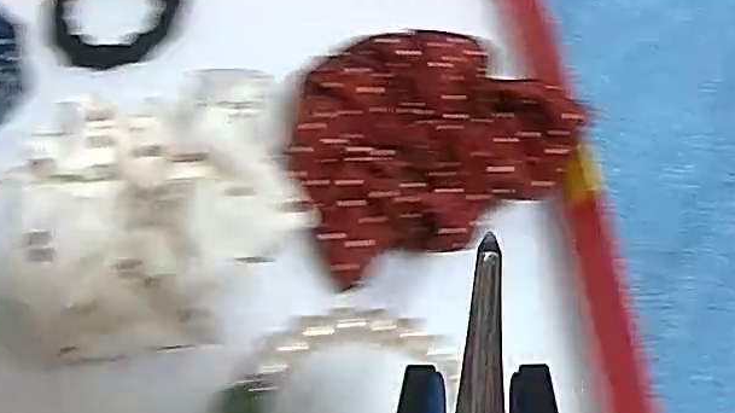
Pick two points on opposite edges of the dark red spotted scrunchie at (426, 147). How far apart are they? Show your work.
Physical span ≈ 8.7 cm
Opposite edges: (297, 183), (567, 90)
Apparent span = √((567 - 297)² + (183 - 90)²) = 286 px
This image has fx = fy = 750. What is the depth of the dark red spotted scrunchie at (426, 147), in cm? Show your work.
Distance from the camera = focal length × physical span / apparent span = 750 × 8.7 / 286 = 22.8 cm
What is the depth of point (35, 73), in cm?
22.9
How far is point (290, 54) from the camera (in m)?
0.260
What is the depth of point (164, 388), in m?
0.183
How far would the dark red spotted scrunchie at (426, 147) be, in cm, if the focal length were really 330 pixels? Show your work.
Distance from the camera = focal length × physical span / apparent span = 330 × 8.7 / 286 = 10.0 cm
